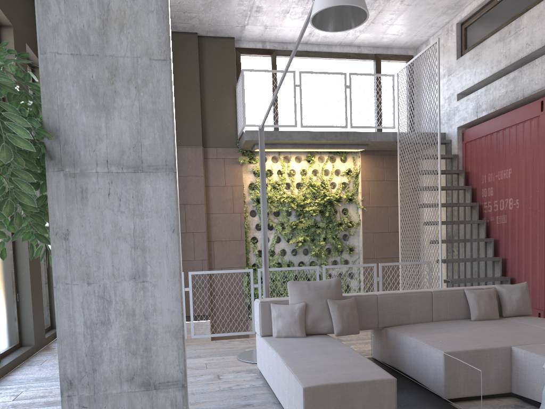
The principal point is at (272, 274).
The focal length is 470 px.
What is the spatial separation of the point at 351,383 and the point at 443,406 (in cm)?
100

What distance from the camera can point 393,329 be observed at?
4.73 m

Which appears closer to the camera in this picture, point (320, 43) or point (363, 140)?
point (363, 140)

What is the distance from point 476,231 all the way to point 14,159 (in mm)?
7541

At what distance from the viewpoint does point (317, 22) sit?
3581 millimetres

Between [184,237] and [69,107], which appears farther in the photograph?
[184,237]

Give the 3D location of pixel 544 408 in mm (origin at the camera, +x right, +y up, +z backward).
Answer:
(1991, -978, -3413)

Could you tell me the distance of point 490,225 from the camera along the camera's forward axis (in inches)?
295

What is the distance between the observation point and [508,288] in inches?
199

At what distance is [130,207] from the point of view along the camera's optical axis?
1530 millimetres

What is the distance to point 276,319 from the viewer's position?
4526mm

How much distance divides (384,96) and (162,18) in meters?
8.58

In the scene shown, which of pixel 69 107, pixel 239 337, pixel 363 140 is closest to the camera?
pixel 69 107

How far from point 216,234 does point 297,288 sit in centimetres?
435

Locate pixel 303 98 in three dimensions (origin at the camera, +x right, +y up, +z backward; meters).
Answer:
(0.60, 3.38, -8.93)

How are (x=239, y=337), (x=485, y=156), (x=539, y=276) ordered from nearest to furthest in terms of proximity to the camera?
(x=539, y=276) < (x=485, y=156) < (x=239, y=337)

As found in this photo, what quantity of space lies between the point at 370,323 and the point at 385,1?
5530 millimetres

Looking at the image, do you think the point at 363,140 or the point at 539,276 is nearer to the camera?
the point at 539,276

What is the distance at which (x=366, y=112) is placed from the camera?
9.19 m

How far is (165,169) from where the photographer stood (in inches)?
60.8

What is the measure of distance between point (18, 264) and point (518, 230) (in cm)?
706

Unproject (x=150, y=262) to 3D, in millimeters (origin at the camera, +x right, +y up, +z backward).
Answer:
(-406, 40, -1552)

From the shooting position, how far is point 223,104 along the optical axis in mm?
8514
